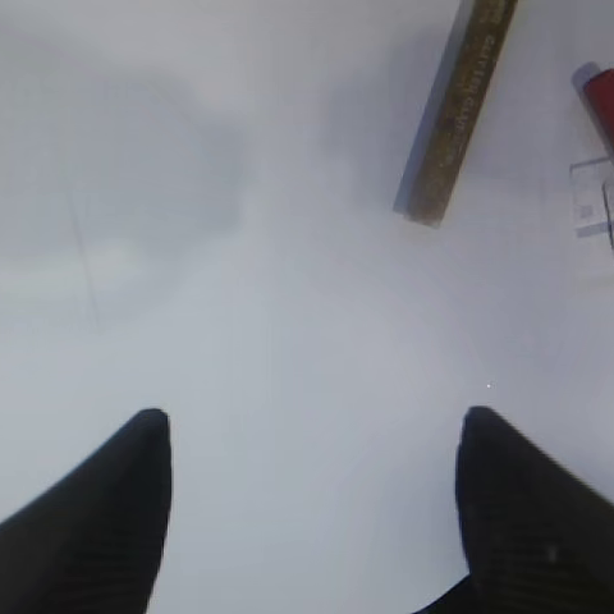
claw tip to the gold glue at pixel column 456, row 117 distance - 0.151 meters
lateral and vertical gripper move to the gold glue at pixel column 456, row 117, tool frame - right by 0.051 meters, up by 0.048 meters
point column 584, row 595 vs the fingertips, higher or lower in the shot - lower
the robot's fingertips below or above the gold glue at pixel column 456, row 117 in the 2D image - below
